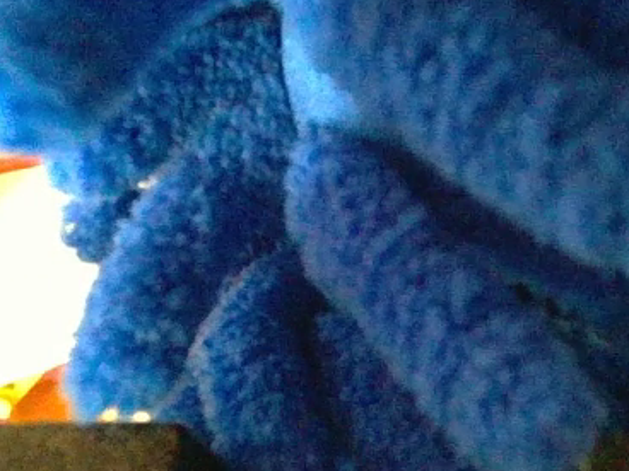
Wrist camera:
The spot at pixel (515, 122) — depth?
Around 6.7 cm
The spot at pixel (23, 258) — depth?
Around 47.3 cm
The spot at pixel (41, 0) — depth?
Around 8.4 cm
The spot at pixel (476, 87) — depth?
Around 6.9 cm
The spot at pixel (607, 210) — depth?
Around 6.2 cm
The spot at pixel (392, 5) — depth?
Around 7.2 cm
